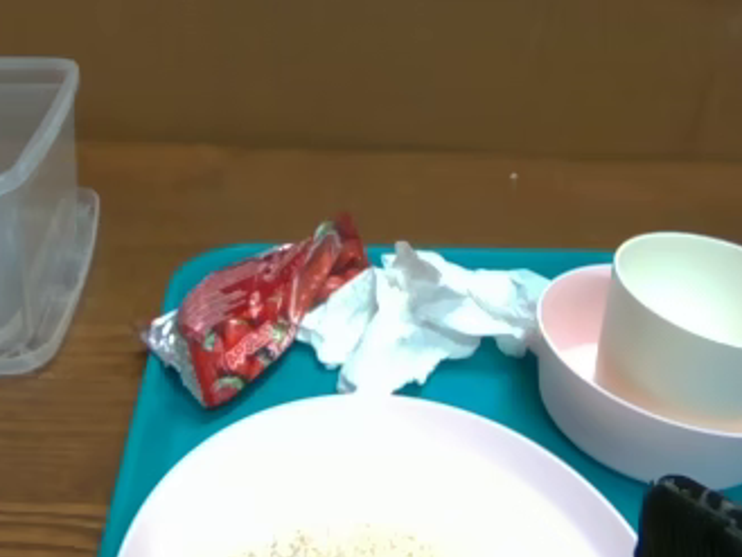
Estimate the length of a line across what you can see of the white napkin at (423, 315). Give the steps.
True size ≈ 6.4 cm
Edges: (403, 241), (437, 362)
Size in pixels = √((437 − 403)² + (362 − 241)²) = 126 px
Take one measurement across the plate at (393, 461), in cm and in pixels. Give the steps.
True size ≈ 17.9 cm
Edges: (134, 522), (625, 522)
Size in pixels = 625 − 134 = 491 px
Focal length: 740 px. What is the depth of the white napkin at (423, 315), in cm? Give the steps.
Distance from the camera = focal length × true size / size in pixels = 740 × 6.4 / 126 = 37.6 cm
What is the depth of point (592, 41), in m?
0.566
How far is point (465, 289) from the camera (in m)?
0.373
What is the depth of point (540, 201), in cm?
54.0
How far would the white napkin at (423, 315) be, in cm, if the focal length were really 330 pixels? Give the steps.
Distance from the camera = focal length × true size / size in pixels = 330 × 6.4 / 126 = 16.8 cm
